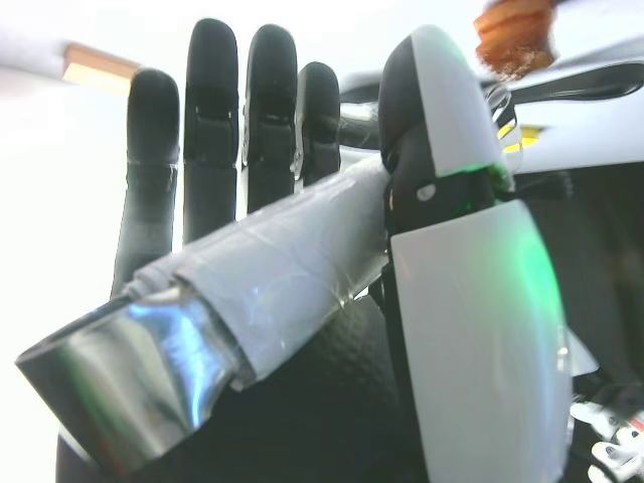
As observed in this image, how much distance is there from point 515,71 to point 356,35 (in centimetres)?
10.4

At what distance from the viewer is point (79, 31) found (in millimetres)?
198

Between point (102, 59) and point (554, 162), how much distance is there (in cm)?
64.1

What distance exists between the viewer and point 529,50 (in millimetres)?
172

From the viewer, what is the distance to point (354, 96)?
0.291m

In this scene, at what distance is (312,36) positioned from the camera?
0.212 metres

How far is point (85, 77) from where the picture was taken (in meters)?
0.223

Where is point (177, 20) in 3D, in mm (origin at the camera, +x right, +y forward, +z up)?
(-92, 193, 150)

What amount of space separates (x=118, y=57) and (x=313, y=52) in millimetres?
146

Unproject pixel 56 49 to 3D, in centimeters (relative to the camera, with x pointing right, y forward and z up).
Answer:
(-19.1, 21.4, 15.0)

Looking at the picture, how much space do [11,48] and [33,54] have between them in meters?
0.013

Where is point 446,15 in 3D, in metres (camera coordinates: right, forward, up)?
(0.075, 0.188, 0.149)

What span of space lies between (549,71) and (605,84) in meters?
0.039

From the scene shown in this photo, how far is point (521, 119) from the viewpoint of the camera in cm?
34.5

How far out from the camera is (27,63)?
22.8cm

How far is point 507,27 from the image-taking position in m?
0.172

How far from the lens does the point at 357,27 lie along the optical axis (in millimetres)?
202
